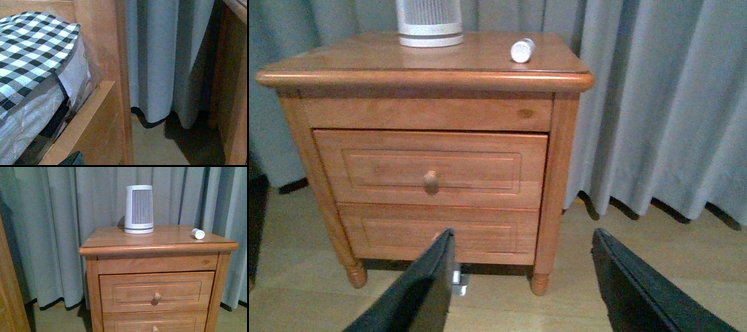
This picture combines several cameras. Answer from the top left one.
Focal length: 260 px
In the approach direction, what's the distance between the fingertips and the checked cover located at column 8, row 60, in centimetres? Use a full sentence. The remaining forward travel before the fingers are even with the checked cover located at column 8, row 60 is 17 centimetres.
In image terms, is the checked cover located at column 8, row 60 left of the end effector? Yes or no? Yes
